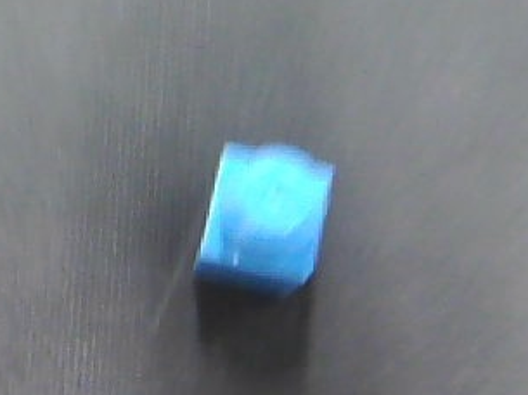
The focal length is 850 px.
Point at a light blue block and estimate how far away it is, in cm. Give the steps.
Location: (270, 196)
Opposite edges: (210, 204), (322, 228)
Size in pixels = sqrt((322 - 210)^2 + (228 - 204)^2) = 115 px
Physical size ≈ 3.2 cm
Depth = focal length * physical size / size in pixels = 850 * 3.2 / 115 = 23.7 cm
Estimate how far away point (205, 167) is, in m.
0.279
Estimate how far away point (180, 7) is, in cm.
28.8
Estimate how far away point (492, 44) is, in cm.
28.6
